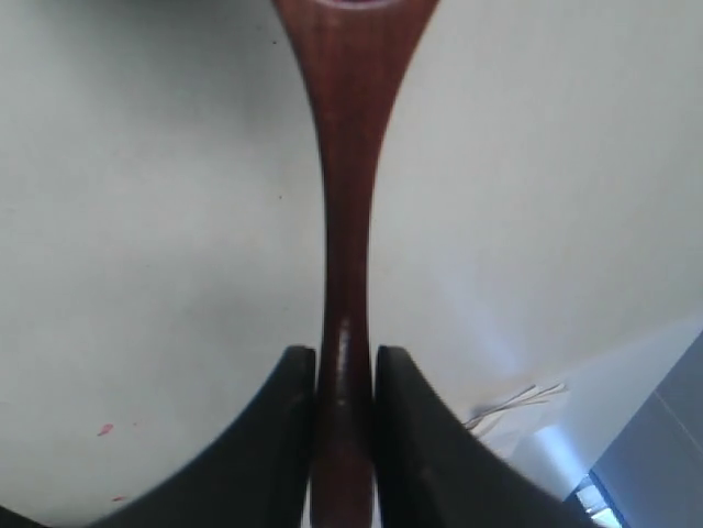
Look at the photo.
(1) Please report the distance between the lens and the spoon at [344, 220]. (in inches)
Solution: 3.7 in from the camera.
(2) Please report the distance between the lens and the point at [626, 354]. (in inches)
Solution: 23.9 in from the camera.
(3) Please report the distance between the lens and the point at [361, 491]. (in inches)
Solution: 4.1 in from the camera.
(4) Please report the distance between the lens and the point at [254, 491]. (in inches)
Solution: 2.6 in from the camera.
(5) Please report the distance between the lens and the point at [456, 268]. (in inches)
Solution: 13.6 in from the camera.
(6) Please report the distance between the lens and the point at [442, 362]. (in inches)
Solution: 17.2 in from the camera.
